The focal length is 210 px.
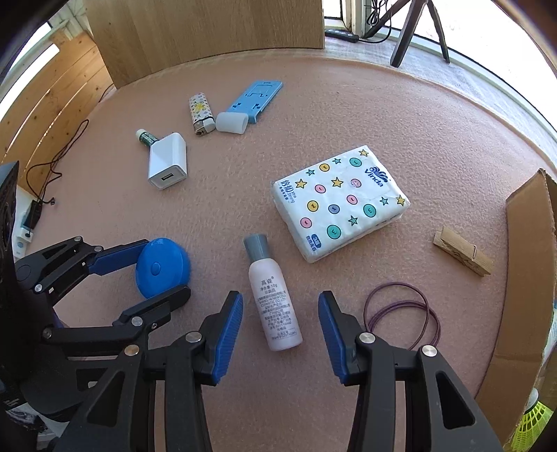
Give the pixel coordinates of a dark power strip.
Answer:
[343,35]

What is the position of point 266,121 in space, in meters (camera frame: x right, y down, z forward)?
(-0.012, -0.116, 0.185)

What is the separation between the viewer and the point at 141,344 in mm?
89

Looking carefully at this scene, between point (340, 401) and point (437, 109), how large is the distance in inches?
11.92

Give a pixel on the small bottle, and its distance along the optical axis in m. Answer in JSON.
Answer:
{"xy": [273, 296], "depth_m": 0.119}

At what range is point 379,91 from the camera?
0.18 metres

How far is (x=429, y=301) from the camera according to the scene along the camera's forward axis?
11.7 cm

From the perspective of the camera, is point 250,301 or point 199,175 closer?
point 250,301

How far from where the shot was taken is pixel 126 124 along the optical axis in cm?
24.9

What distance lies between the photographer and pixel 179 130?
0.677ft

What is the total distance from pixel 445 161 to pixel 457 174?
0.055 feet

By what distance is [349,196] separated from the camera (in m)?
0.12

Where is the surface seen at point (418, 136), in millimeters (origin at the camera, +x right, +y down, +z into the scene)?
(134, -101, 156)

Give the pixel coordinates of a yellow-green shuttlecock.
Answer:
(534, 422)

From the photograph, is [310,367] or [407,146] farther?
[407,146]

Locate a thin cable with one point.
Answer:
(52,163)

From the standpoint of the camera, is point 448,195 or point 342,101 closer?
point 448,195

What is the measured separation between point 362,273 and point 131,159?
0.929 ft

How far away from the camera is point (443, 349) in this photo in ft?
0.34

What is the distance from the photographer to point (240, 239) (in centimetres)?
15.2

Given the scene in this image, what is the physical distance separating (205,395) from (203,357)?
0.09 meters
